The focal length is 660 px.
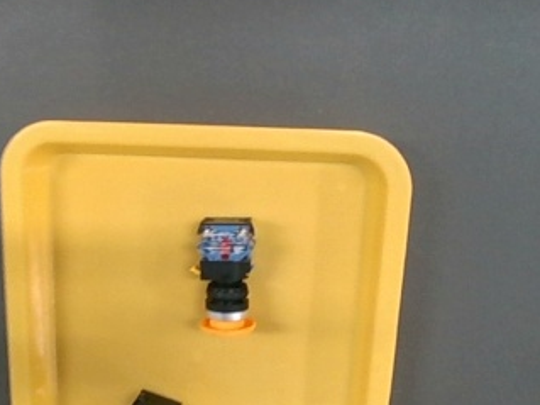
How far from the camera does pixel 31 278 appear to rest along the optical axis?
1.435 feet

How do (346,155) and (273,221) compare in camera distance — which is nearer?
(346,155)

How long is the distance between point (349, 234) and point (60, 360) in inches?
9.08

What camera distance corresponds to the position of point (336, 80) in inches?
17.21

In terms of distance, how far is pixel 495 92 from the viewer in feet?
1.435

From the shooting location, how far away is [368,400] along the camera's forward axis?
1.474 feet

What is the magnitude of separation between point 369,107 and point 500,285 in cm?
14.7

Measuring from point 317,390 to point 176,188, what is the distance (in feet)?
0.576

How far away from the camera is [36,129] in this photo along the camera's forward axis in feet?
1.357

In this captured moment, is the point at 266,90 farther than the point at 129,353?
No

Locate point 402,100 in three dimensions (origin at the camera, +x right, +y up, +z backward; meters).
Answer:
(0.082, 0.064, -0.439)

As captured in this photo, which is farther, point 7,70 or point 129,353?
point 129,353

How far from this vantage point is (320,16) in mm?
431

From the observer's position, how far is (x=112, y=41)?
435mm

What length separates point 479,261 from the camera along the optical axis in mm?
455

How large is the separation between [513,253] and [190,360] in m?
0.230

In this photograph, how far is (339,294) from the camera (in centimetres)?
45.9

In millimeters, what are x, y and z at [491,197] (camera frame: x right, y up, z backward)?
(140, 2, -448)

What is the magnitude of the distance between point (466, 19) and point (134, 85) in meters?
0.212

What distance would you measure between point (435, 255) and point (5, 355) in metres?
0.321

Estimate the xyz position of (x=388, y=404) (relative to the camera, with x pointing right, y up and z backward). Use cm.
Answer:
(8.3, -14.4, -47.3)
